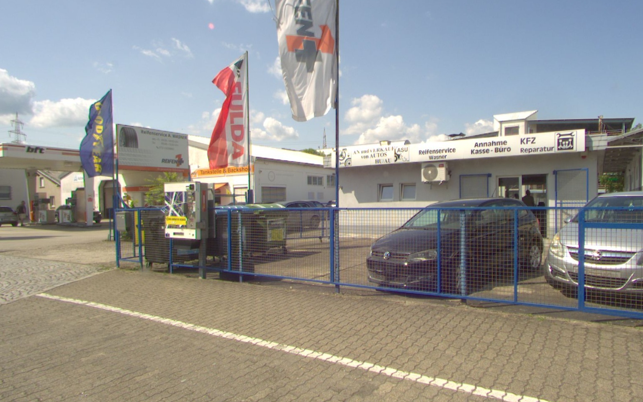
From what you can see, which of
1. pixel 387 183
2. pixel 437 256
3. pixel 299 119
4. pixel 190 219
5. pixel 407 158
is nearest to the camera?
pixel 437 256

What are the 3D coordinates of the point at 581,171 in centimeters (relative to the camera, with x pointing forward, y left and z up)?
(1215, -804, 89)

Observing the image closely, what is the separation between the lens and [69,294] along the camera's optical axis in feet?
23.3

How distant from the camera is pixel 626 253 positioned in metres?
4.87

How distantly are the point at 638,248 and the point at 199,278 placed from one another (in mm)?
7106

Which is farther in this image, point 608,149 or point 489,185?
point 489,185

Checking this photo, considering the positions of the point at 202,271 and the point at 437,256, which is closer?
the point at 437,256

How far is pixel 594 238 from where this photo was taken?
17.0ft

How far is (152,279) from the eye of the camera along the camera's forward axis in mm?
7920

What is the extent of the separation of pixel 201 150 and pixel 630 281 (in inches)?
1276

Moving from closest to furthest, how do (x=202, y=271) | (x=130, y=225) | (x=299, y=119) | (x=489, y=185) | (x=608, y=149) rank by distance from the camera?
(x=299, y=119) → (x=202, y=271) → (x=130, y=225) → (x=608, y=149) → (x=489, y=185)

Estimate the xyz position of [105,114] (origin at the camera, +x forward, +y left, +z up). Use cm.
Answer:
(1763, 880, 339)

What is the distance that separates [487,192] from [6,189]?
190 feet

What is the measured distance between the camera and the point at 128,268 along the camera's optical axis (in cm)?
958

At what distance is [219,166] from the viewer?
43.4ft

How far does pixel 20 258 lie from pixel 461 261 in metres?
12.0

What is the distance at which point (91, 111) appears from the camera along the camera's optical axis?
1687 cm

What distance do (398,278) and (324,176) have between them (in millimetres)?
31634

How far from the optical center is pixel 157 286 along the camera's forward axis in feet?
23.7

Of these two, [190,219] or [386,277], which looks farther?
[190,219]

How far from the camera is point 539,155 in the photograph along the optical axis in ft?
40.8

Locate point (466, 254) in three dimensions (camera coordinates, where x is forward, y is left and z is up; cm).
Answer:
(514, -187, -66)

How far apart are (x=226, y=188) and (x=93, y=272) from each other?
23.5 metres
